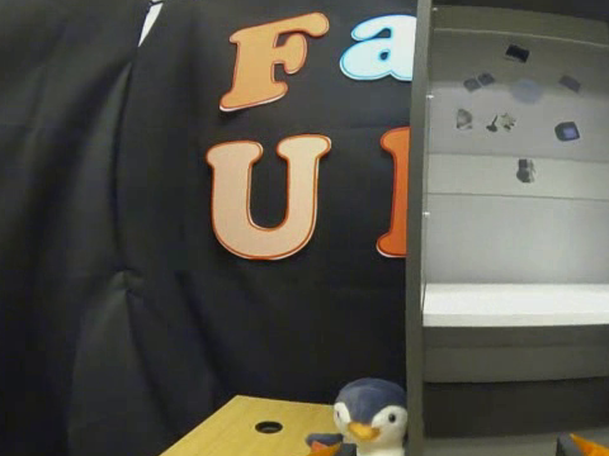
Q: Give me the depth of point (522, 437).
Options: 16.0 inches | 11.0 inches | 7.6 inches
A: 16.0 inches
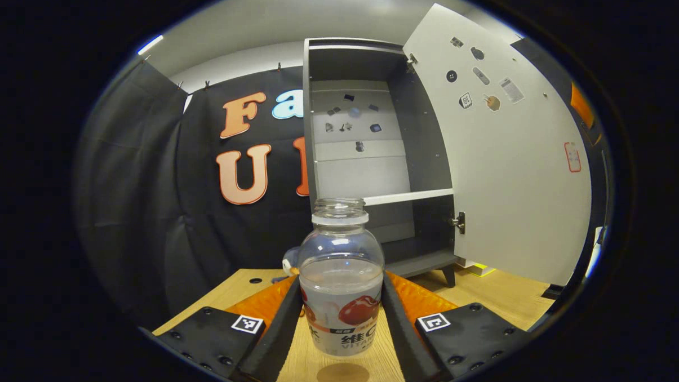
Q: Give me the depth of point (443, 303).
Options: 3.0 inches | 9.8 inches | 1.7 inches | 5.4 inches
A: 3.0 inches
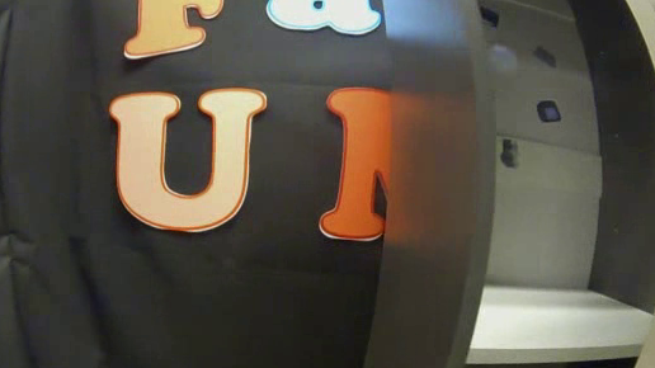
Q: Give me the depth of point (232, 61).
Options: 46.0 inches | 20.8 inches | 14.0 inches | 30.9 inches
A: 30.9 inches
